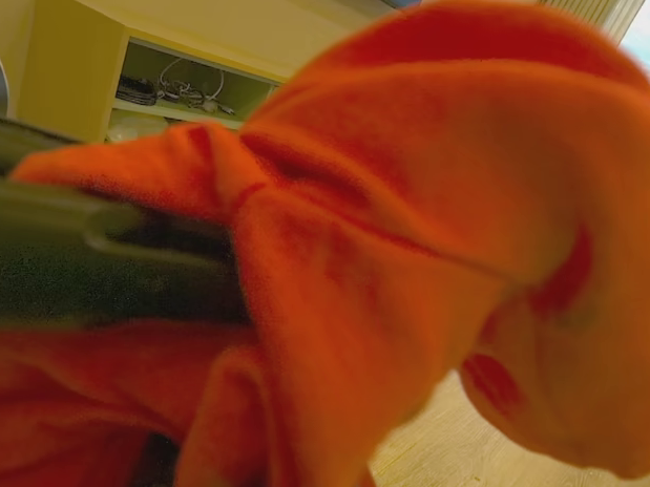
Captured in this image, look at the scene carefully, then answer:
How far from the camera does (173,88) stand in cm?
142.8

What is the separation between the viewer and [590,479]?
1.291 meters

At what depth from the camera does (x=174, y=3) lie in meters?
1.557

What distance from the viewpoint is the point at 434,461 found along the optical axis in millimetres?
1072

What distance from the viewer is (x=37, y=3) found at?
4.097 feet

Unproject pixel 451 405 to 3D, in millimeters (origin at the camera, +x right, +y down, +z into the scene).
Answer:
(294, 387, 1306)

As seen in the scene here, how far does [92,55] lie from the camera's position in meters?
1.160

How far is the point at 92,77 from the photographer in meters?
1.167

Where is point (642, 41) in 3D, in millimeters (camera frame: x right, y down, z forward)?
(1951, -1257, 3577)

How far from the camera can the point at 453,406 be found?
1.310 m

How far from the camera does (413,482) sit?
3.217 feet

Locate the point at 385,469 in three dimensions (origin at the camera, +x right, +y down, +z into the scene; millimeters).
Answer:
(108, 410, 970)
